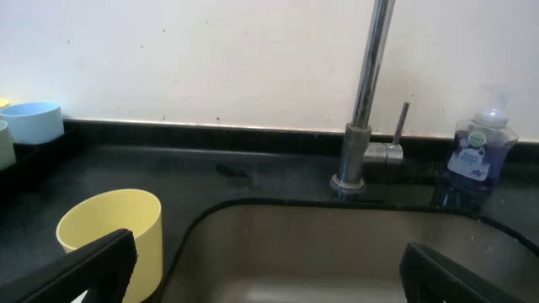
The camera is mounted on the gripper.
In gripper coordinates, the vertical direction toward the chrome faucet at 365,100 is down.
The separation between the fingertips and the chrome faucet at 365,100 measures 33.0cm.
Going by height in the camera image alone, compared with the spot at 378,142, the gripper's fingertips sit lower.
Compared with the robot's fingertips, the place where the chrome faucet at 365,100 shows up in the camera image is higher.
